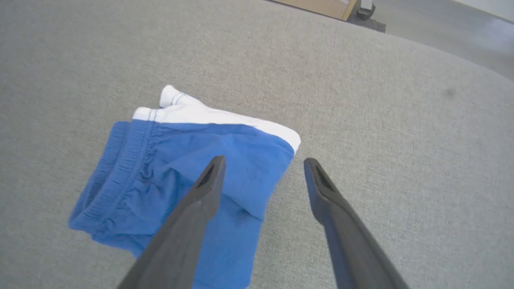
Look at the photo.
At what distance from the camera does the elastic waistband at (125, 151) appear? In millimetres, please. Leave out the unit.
167
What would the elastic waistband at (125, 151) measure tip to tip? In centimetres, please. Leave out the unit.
9.7
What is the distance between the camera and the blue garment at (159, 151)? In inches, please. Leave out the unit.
6.9
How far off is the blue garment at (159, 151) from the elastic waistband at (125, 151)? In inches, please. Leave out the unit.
1.1
